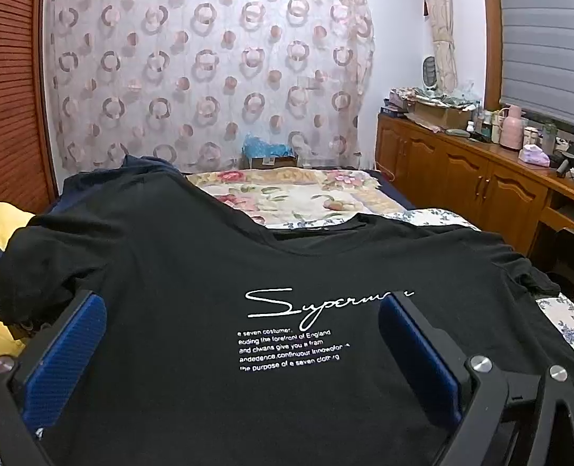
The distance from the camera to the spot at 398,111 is 2.03 m.
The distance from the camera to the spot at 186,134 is 1.97 m.
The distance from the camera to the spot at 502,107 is 1.59 m.
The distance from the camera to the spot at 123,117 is 1.80 m.
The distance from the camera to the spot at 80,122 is 1.72 m.
